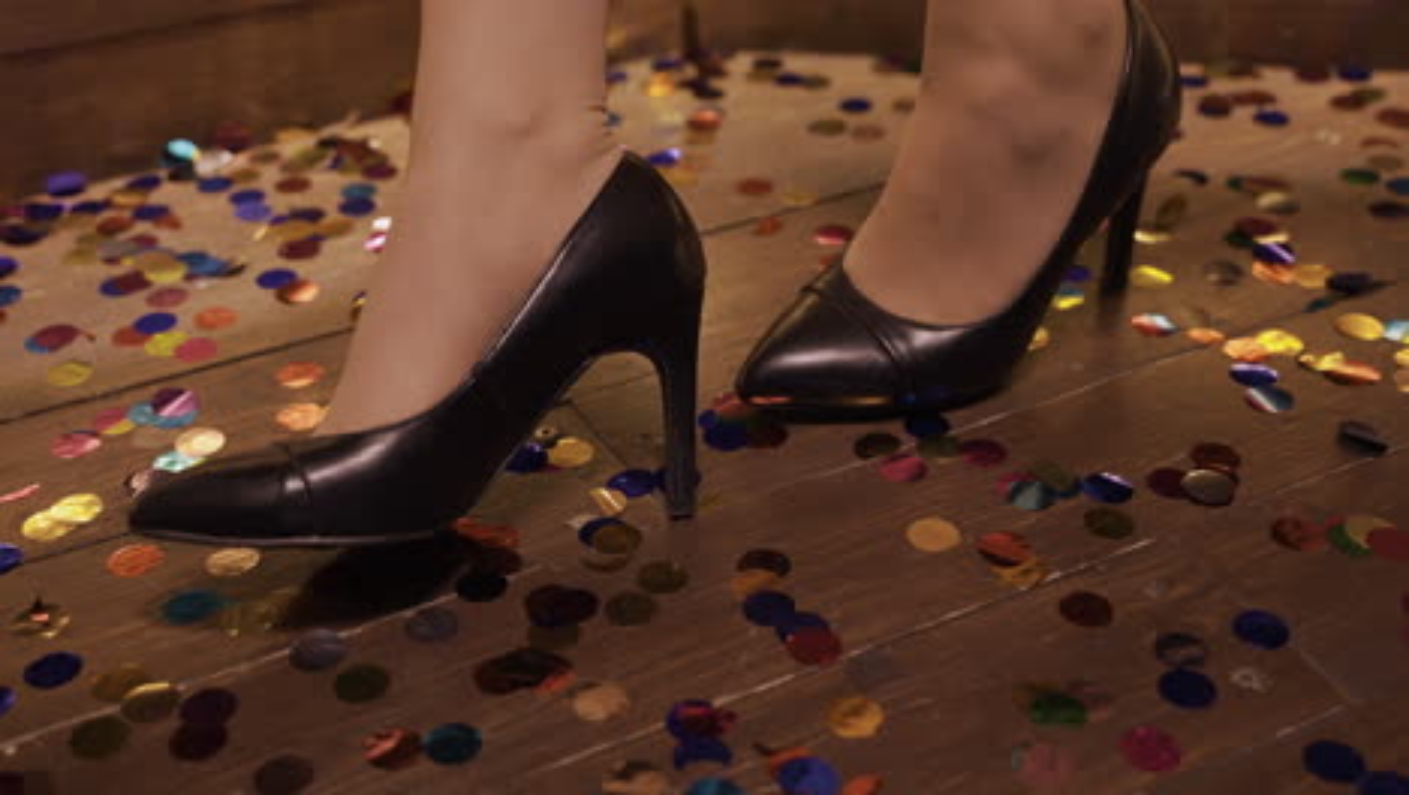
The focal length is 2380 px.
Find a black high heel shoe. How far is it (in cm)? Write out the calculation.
Pixel: (486, 411)
Opposite edges: (136, 531), (702, 266)
Span in pixels = sqrt((702 - 136)^2 + (531 - 266)^2) = 625 px
Real span: about 23.0 cm
Distance from the camera = focal length * real span / span in pixels = 2380 * 23.0 / 625 = 87.6 cm
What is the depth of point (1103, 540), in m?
0.909
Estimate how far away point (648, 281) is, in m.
0.888
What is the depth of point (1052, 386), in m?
1.013
